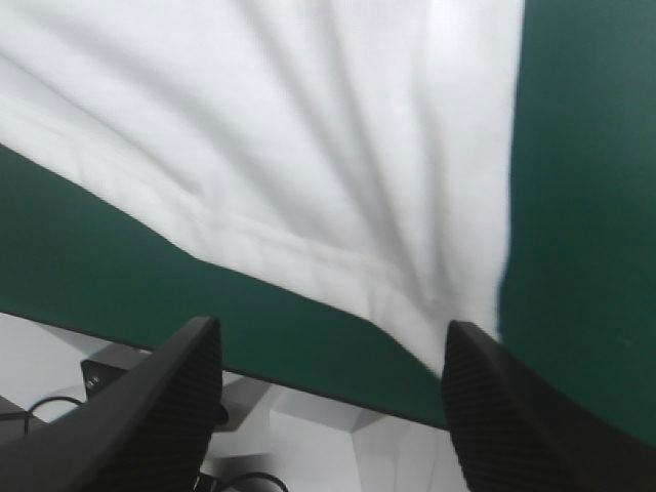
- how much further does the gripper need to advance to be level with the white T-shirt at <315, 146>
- 6.0cm.
